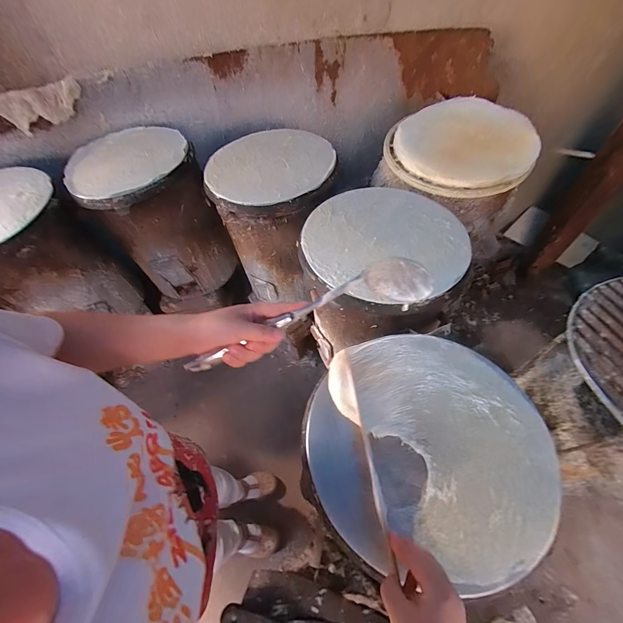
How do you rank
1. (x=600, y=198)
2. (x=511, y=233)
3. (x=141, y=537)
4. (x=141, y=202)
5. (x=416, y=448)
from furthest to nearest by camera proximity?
(x=511, y=233) → (x=600, y=198) → (x=141, y=202) → (x=416, y=448) → (x=141, y=537)

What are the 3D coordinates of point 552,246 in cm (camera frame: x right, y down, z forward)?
(114.2, -31.0, 146.2)

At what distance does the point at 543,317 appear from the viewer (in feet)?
4.995

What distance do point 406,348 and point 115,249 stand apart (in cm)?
116.7

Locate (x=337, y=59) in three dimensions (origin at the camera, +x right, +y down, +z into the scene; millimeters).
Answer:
(87, -859, 1048)

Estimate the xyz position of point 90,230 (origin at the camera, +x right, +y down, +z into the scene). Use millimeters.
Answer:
(-769, -281, 1071)

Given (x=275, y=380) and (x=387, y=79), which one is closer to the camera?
(x=387, y=79)

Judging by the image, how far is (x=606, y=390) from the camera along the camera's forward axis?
1.708 ft

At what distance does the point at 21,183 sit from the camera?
0.959 m

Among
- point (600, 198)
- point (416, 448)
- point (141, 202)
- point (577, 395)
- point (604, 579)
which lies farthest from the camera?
point (600, 198)

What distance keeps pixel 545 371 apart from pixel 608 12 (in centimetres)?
108.9

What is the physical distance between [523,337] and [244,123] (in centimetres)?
160.2

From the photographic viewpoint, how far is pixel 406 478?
1.511 ft

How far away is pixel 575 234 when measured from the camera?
4.562 feet

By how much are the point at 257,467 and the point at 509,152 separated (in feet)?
4.450

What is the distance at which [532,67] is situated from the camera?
3.408ft

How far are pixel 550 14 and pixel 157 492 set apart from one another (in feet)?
4.976

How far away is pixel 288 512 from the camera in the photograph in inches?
45.51

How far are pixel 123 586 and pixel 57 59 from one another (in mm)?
1877

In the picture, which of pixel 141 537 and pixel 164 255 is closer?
pixel 141 537

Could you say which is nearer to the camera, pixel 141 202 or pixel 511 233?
pixel 141 202

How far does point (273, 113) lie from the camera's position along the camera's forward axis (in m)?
1.223

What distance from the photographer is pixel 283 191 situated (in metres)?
0.809
